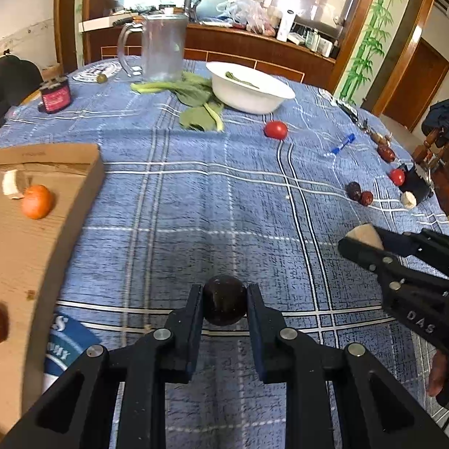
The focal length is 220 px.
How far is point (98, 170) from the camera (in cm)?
18.2
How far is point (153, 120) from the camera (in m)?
0.266
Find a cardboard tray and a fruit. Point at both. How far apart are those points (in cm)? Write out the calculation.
Cardboard tray: at (55, 241), depth ≈ 12.3 cm
Fruit: at (224, 304), depth ≈ 10.7 cm
Offset across the image ≈ 12.1 cm
Depth offset = 12.3 − 10.7 = 1.6 cm
Distance = √(offset across the image² + depth offset²) = √(12.1² + 1.6²) = 12.2 cm
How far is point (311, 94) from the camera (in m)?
0.444
